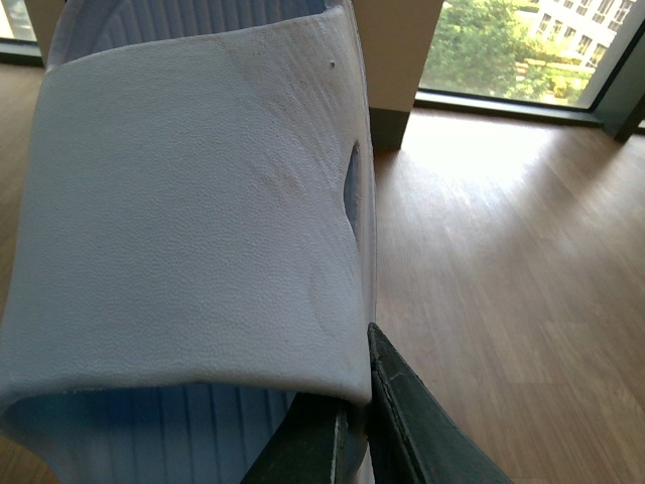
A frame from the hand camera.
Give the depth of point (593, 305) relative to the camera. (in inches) The depth is 30.2in.
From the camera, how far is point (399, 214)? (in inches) The camera is 34.8in from point (399, 214).
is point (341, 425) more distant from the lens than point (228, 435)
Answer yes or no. no
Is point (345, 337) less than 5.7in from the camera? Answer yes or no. yes
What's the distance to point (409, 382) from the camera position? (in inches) Roughly 2.9in.
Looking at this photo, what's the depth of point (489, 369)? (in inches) Depth: 24.5in.
